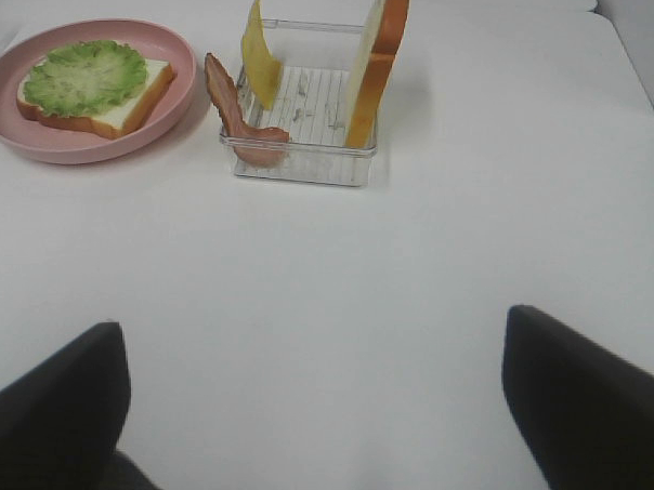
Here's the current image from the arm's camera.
In gripper-forward terms, how far away is the bacon from the tips? Round it. Write numbers in words.
Answer: Thirty-six centimetres
What's the sideways correction so the jaws line up with the bacon? Round it. Write numbers in words.
Answer: Left by six centimetres
